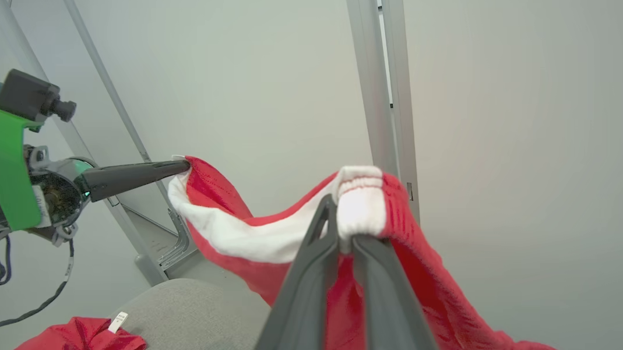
### what's the real distance point 553,56 to point 454,122
Give it in inches. Answer in JSON.
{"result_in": 5.0}

### Tell me how far into the scene point 553,56 sits, measured from the camera. Give it in inches. Answer in JSON.
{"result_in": 11.1}

### closer to camera: point 326,39 or point 454,122? Answer in JSON.
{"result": "point 454,122"}

### How far is point 439,24 from where the picture was taken (inches)? Answer in JSON.
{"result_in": 13.4}

### How much deeper does point 287,172 sit in the image than point 302,88 (inches)? Answer in JSON.
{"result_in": 5.0}

### Estimate the camera's range to point 187,31. Give it in inches. Answer in JSON.
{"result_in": 25.3}

